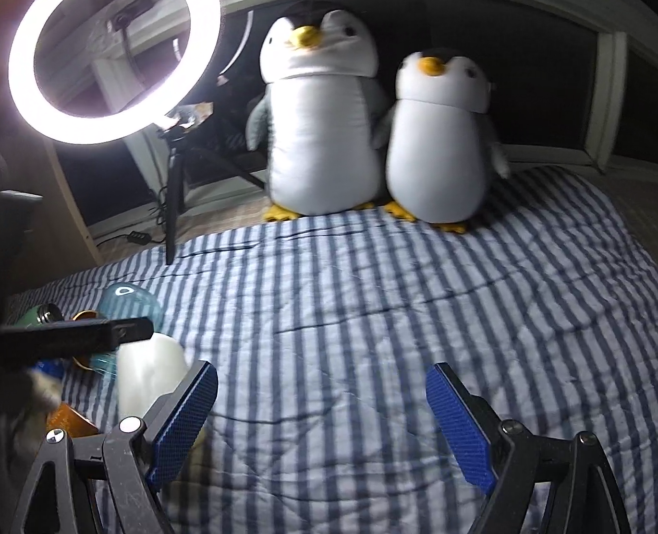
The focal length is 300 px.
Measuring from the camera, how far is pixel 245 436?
0.708 feet

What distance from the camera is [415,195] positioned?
0.335m

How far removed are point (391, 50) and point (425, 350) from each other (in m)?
0.410

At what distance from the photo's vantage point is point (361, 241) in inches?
13.85

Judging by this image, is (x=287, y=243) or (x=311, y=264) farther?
(x=287, y=243)

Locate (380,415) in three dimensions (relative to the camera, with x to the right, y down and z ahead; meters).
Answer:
(0.042, 0.117, 0.211)

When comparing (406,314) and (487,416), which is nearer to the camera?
(487,416)

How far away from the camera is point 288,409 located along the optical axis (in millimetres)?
228

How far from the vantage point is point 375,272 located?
0.314 m

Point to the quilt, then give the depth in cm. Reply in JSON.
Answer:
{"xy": [367, 316], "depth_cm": 28.0}

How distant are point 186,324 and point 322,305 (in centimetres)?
16.2

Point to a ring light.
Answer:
[113,47]

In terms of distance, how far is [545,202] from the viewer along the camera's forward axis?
0.304 meters

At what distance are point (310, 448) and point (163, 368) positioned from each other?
138 millimetres

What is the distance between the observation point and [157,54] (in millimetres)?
248

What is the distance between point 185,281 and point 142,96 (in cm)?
25.5

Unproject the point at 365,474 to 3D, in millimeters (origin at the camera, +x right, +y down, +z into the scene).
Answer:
(29, 155, 181)

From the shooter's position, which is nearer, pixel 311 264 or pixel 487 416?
pixel 487 416

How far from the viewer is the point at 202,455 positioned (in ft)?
0.675
